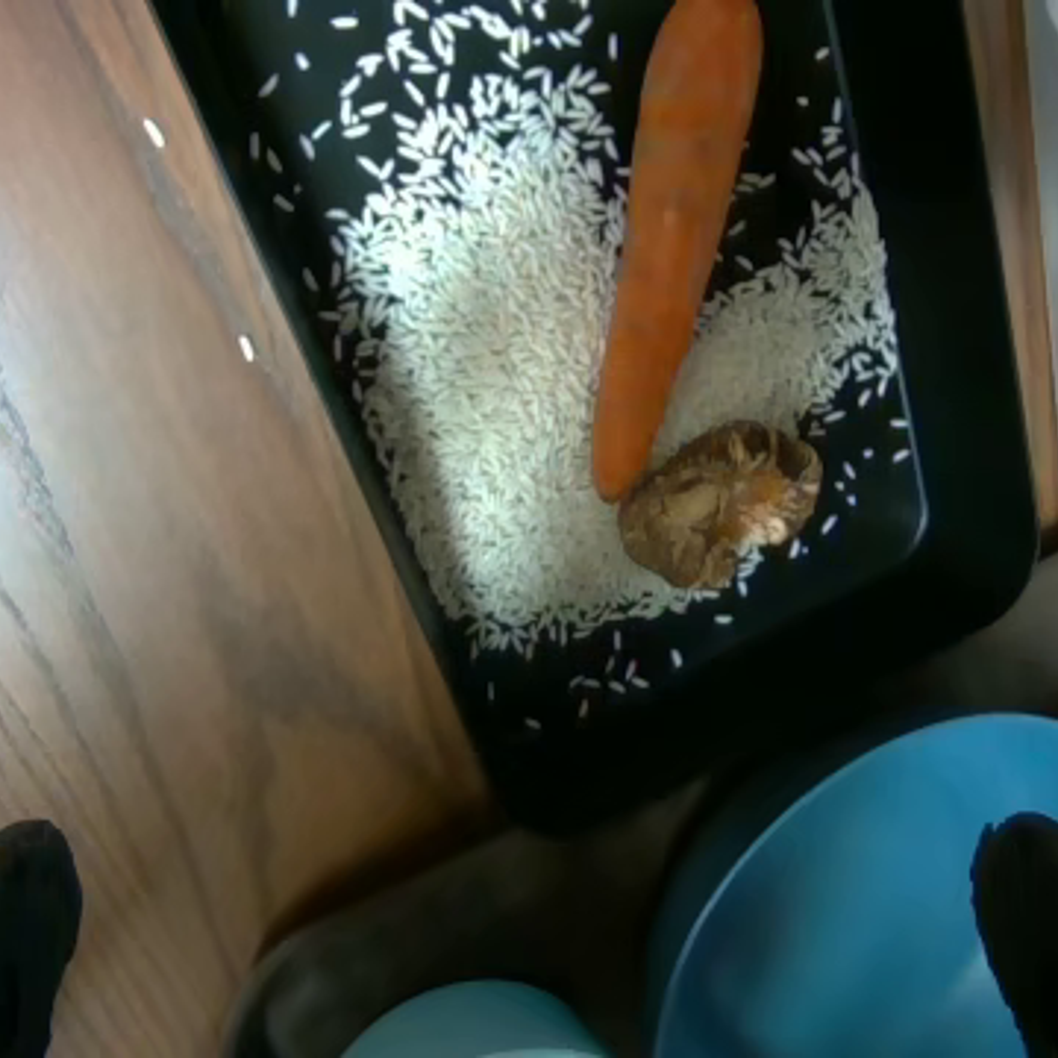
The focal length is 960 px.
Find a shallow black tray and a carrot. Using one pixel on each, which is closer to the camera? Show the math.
Shallow black tray: at (853, 606), depth ~ 32.7 cm
Carrot: at (709, 48), depth ~ 23.4 cm
Depths: 23.4 < 32.7
Closer: carrot
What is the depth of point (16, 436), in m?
0.24
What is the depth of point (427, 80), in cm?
23.9
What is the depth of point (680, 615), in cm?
31.0
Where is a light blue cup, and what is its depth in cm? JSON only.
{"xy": [821, 959], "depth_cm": 37.7}
